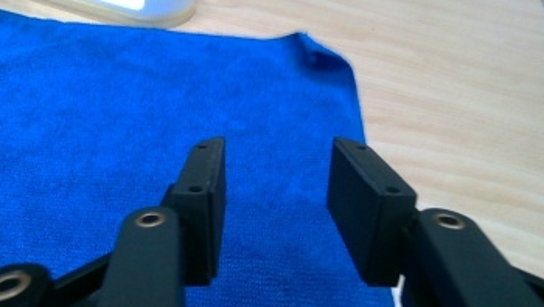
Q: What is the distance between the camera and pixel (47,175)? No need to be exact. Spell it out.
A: One hundred sixty-seven millimetres.
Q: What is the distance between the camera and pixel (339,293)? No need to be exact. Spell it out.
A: One hundred forty-eight millimetres.
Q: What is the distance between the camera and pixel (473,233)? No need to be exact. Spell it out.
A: Sixty-six millimetres.
